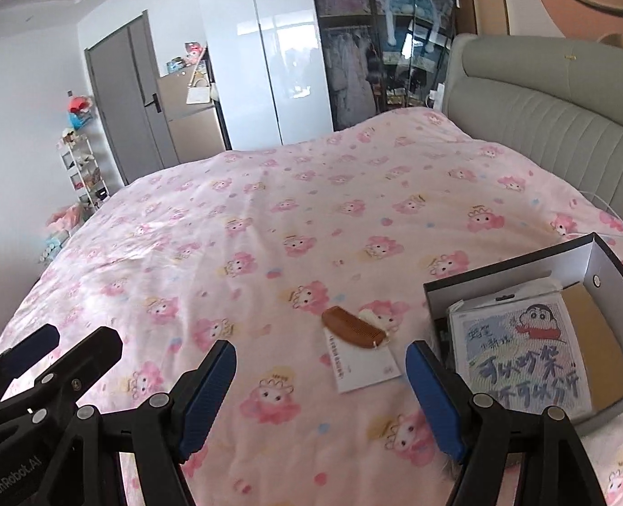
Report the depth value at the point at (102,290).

61.2 centimetres

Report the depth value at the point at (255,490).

24.7 centimetres

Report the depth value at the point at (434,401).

7.7 centimetres

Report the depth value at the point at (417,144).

93.3 centimetres

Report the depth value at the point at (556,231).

41.4 centimetres

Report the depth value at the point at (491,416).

5.7 centimetres

